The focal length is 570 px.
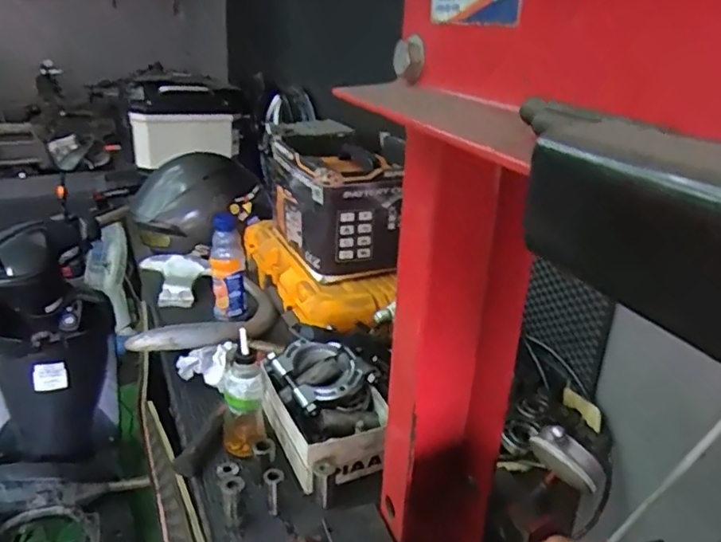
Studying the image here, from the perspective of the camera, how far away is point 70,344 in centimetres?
158.9

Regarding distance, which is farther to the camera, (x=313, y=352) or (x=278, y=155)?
(x=278, y=155)

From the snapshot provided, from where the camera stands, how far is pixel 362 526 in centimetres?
51.7

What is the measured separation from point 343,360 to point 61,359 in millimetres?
1102

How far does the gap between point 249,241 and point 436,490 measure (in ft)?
2.74

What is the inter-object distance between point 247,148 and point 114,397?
38.69 inches

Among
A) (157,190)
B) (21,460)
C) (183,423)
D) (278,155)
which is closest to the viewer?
(183,423)

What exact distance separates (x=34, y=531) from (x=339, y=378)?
124.4cm

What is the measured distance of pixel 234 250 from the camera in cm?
110.9

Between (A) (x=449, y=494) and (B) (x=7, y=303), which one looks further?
(B) (x=7, y=303)

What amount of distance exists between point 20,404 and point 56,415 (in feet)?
0.32

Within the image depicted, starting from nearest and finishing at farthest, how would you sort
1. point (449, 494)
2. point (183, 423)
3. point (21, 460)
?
point (449, 494)
point (183, 423)
point (21, 460)

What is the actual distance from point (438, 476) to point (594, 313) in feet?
1.25

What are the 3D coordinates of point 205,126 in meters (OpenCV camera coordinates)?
(-0.501, -0.468, 1.834)

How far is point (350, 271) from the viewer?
1041 mm

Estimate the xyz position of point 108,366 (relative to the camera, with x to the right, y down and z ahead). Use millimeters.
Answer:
(-783, 296, 1760)

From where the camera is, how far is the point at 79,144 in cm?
156.4

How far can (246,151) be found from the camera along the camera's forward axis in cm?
213.8

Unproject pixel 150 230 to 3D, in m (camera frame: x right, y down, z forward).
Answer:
(-0.453, -0.087, 1.222)

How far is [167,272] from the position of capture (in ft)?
4.10

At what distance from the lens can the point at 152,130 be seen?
173.5 centimetres

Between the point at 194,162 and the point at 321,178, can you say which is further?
the point at 194,162

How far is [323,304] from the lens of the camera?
3.112 feet
